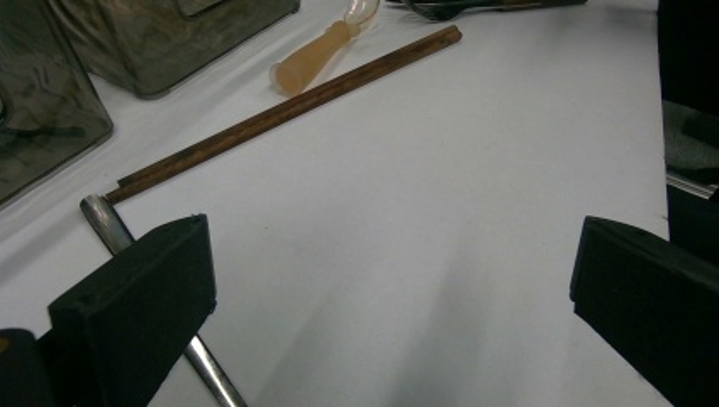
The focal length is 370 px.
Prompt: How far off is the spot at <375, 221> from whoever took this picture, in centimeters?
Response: 16.4

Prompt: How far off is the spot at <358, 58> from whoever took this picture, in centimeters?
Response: 24.5

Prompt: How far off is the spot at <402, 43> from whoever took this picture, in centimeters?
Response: 26.3

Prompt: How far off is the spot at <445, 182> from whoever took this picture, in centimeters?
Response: 18.2

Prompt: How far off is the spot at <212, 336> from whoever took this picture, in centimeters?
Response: 12.7

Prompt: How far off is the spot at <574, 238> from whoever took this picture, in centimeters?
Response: 16.8

